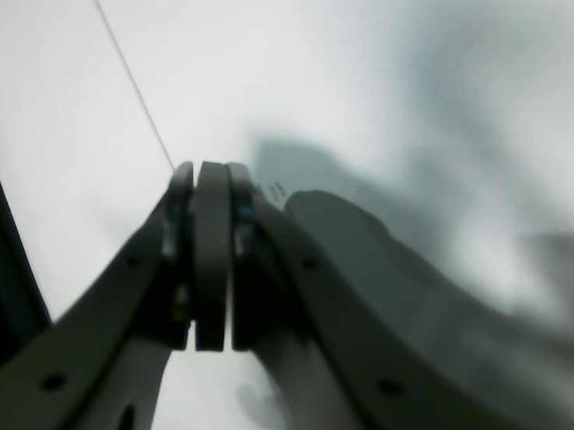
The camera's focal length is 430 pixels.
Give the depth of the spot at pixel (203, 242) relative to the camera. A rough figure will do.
~9 cm

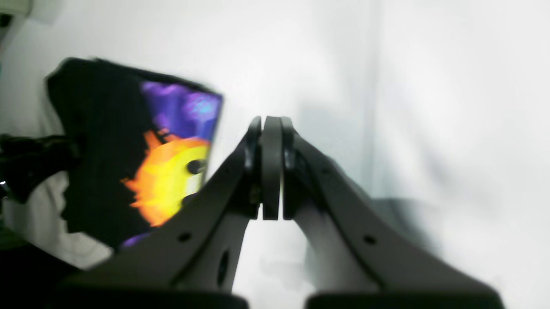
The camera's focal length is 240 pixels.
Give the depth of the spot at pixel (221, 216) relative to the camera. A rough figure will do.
~7 cm

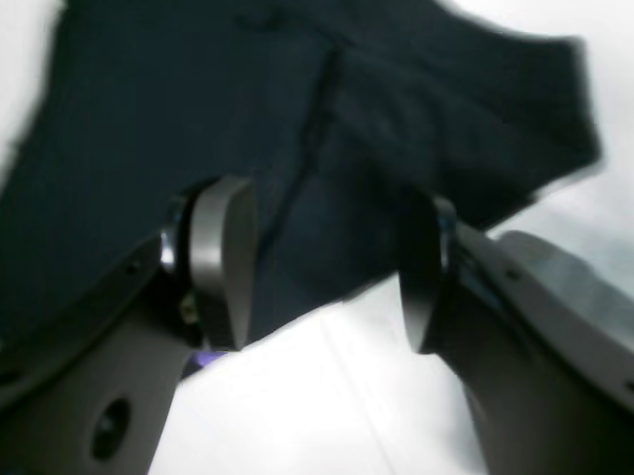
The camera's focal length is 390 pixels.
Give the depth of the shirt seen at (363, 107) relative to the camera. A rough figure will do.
~22 cm

